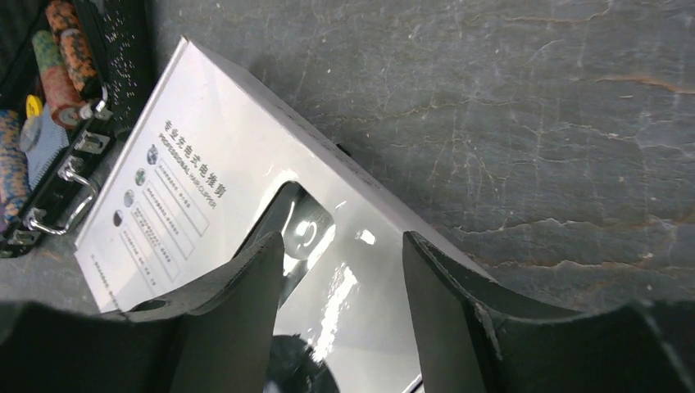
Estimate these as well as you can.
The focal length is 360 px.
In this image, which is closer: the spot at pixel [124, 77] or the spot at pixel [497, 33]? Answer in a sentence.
That would be the spot at pixel [497, 33].

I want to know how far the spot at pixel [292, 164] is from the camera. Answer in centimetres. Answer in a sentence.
That's 19.3 centimeters.

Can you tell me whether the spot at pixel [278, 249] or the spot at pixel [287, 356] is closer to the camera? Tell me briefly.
the spot at pixel [278, 249]

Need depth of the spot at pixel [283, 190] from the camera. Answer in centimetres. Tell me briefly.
Estimated at 19.5 centimeters.

